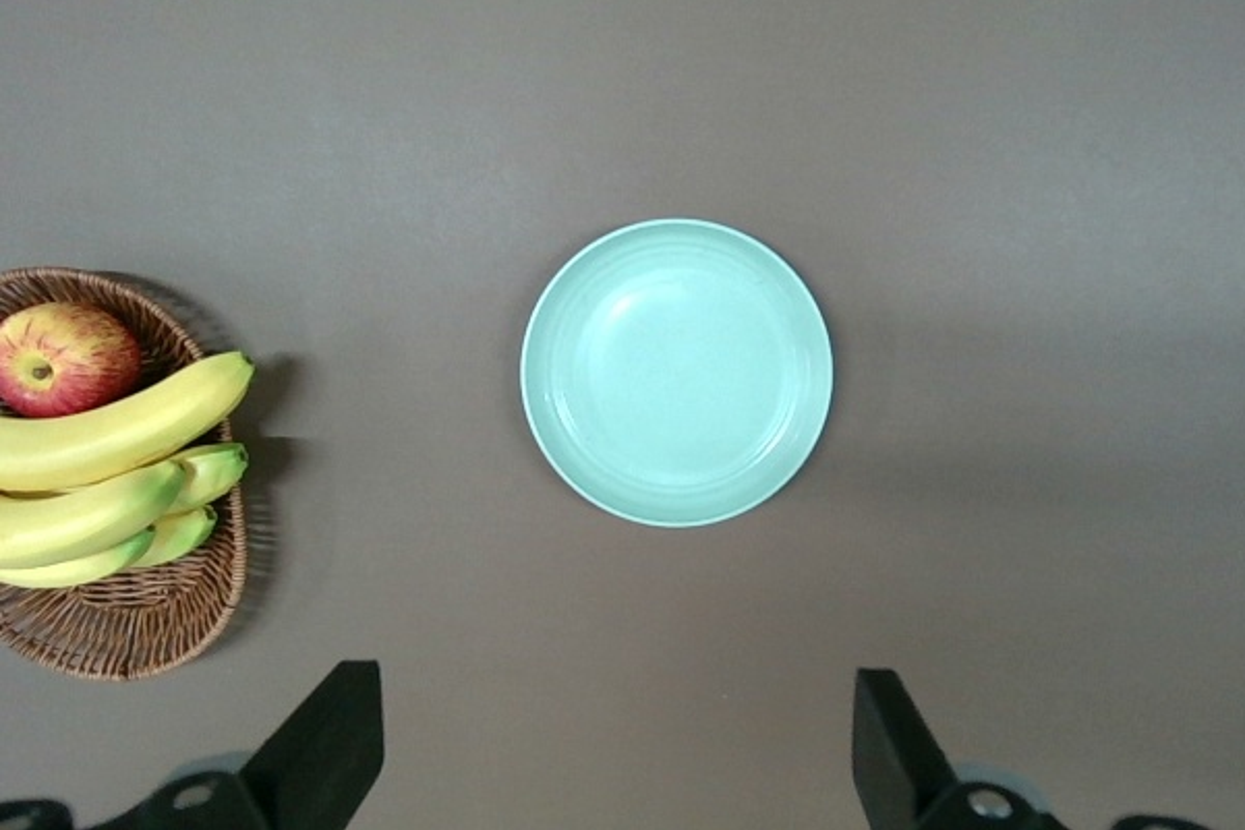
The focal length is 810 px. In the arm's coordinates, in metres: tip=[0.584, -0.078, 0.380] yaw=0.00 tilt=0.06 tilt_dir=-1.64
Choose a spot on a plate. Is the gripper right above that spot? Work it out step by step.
Plate: pixel (674, 359)
Spot straight below the gripper: (656, 420)
Gap right in the picture ≈ 0.013 m
Gap up in the picture ≈ 0.042 m
Picture right, in the arm's axes = (cos(yaw), sin(yaw)) = (cos(0.00), sin(0.00)) = (1.000, 0.000)
Picture up, in the arm's axes = (-sin(yaw), cos(yaw)) = (0.000, 1.000)
Move = gap right × picture right + gap up × picture up = 0.013 × (1.000, 0.000) + 0.042 × (0.000, 1.000) = (0.013, 0.042) m
Goal = tip + move = (0.584, -0.078) + (0.013, 0.042) = (0.597, -0.036) m
Distance to move = √(0.013² + 0.042²) = 0.044 m
Lined up (within 0.02 m)? 0.044 ≥ 0.02, so no
